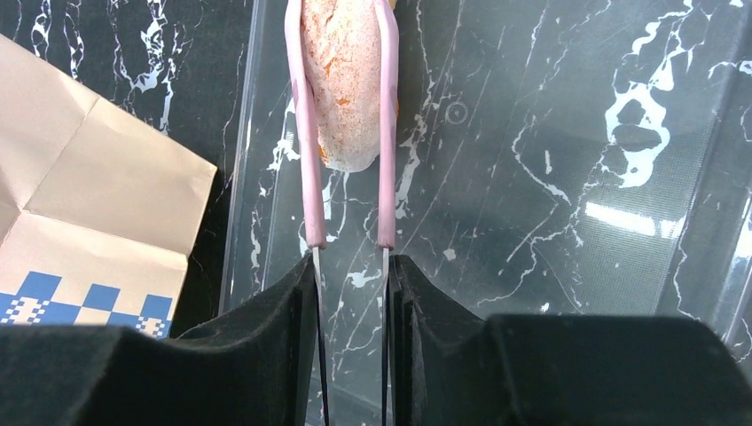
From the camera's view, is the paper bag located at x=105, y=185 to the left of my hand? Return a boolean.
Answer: true
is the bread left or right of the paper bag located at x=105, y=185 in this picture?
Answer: right
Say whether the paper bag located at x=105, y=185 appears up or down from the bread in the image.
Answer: down
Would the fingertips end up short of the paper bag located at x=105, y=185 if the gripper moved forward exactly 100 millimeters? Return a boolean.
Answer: false
